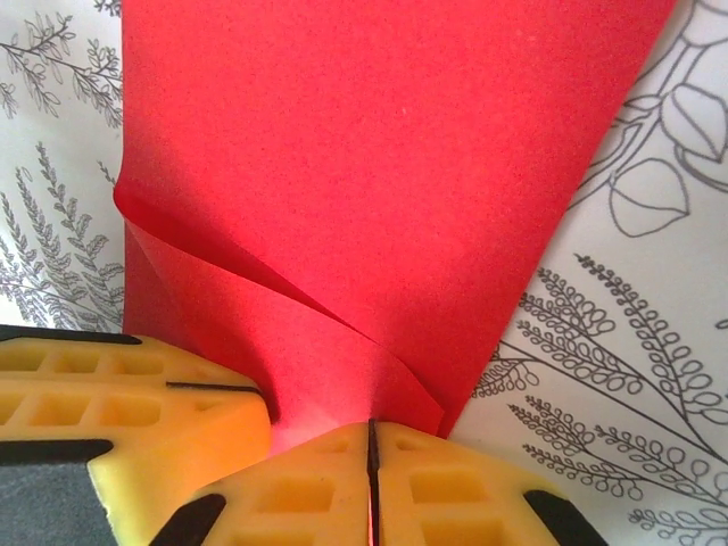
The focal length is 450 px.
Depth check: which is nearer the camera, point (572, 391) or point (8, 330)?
point (572, 391)
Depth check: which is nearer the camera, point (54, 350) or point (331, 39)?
point (331, 39)
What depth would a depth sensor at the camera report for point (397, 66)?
65 millimeters
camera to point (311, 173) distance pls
79 millimeters
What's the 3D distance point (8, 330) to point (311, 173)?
85 millimeters
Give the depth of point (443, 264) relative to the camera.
72 millimeters
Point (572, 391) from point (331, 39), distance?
67 millimeters
